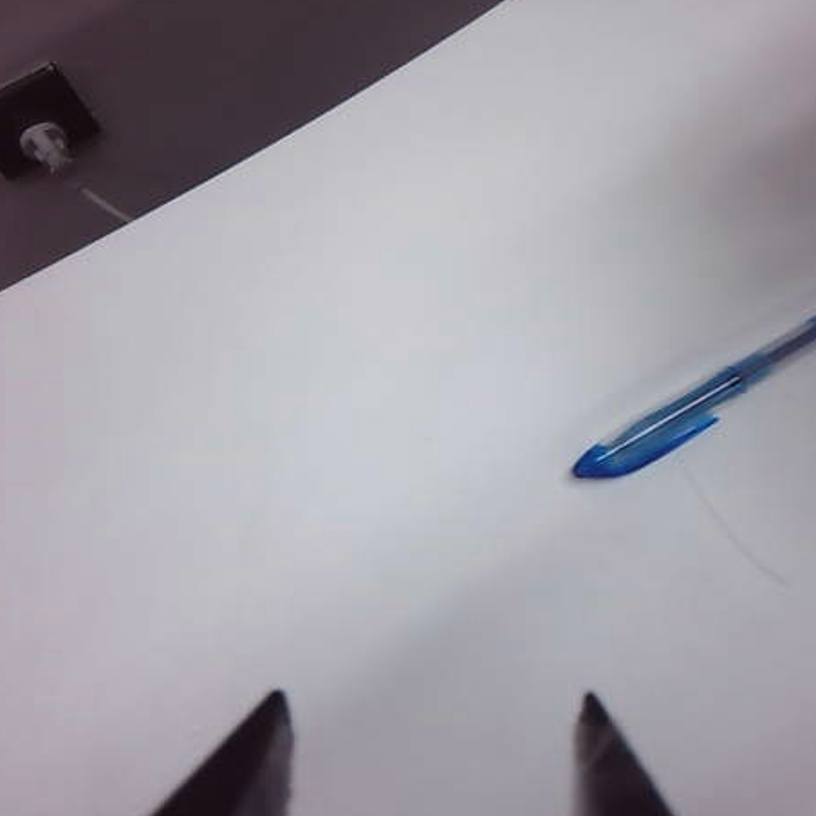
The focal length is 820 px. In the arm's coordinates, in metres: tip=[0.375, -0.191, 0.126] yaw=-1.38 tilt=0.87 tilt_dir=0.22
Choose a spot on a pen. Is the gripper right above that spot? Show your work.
Pen: at (647, 439)
Where the gripper would land: (492, 714)
Error right in the picture ≈ 0.051 m
Error up in the picture ≈ 0.088 m
Picture right, in the arm's axes = (cos(yaw), sin(yaw)) = (cos(-1.38), sin(-1.38)) = (0.190, -0.982)
Picture up, in the arm's axes = (-sin(yaw), cos(yaw)) = (0.982, 0.190)
Move = error right · picture right + error up · picture up = 0.051 · (0.190, -0.982) + 0.088 · (0.982, 0.190) = (0.096, -0.033) m
Goal = tip + move = (0.375, -0.191) + (0.096, -0.033) = (0.471, -0.224) m
Length of the move = √(0.096² + (-0.033)²) = 0.102 m
Lined up (within 0.02 m)? 0.102 ≥ 0.02, so no
